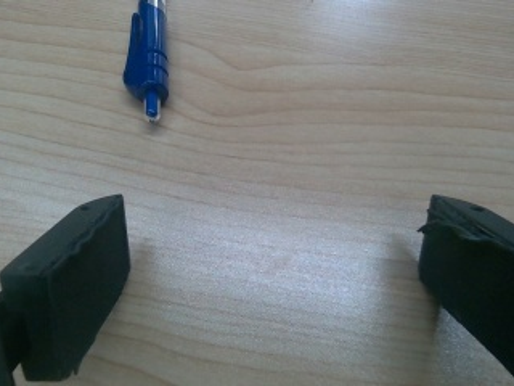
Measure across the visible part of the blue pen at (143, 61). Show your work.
Real span ≈ 1.5 cm
Opposite edges: (127, 61), (167, 61)
Span in the image = 167 - 127 = 40 px
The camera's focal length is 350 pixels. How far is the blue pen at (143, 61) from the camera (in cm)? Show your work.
Distance from the camera = focal length * real span / span in the image = 350 * 1.5 / 40 = 13.1 cm
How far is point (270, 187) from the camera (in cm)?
11.6
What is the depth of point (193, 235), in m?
0.108
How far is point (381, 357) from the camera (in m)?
0.093
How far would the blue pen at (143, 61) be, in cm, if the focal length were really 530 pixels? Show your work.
Distance from the camera = focal length * real span / span in the image = 530 * 1.5 / 40 = 19.9 cm
